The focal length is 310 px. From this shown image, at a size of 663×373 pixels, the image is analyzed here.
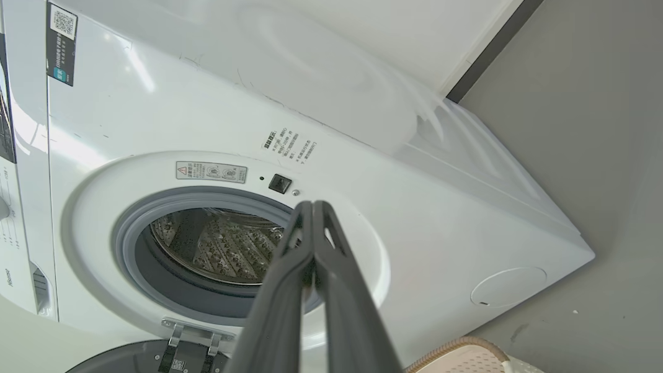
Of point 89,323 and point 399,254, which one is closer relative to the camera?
point 399,254

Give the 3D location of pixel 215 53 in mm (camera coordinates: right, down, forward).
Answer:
(-113, -130, 293)

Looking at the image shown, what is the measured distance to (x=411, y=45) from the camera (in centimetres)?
82.7

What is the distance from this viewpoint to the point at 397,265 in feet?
1.441

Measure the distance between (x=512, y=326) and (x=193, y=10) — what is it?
0.688m

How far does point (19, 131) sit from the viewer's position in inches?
11.35

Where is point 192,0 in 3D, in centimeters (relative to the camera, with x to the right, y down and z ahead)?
(-17.3, -23.1, 36.9)

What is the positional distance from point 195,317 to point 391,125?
0.489 m

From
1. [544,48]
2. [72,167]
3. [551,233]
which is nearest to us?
[72,167]

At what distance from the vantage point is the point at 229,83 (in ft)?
0.882

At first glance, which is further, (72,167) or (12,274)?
(12,274)

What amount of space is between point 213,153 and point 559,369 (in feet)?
1.900

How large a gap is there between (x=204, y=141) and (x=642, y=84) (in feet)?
2.224

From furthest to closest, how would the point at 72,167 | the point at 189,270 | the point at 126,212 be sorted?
the point at 189,270 > the point at 126,212 > the point at 72,167

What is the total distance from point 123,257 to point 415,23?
82.2 centimetres

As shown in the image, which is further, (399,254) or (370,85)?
(370,85)

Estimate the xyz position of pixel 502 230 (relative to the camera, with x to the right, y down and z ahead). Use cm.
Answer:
(21.9, 5.7, 40.6)

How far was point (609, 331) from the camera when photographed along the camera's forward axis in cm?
42.6

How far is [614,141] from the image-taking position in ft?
1.701

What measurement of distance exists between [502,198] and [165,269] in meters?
0.564

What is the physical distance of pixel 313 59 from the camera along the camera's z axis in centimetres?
44.6

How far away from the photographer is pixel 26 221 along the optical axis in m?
0.368

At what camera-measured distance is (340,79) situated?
1.456 ft
